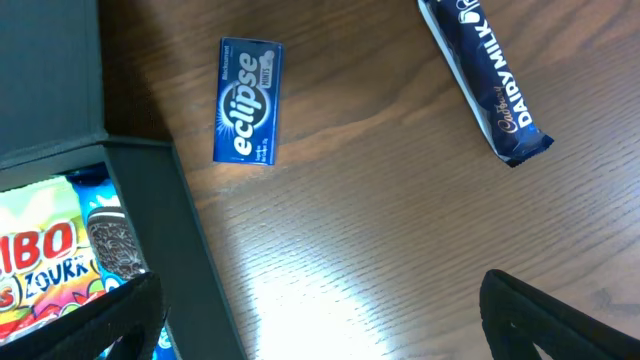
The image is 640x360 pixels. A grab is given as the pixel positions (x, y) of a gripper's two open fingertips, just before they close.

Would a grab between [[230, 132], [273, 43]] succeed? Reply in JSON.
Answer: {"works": false, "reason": "finger_hits_object"}

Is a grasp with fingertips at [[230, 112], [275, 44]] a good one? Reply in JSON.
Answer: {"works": false, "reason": "finger_hits_object"}

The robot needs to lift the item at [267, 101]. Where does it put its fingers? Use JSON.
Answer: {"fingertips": [[195, 68], [305, 123]]}

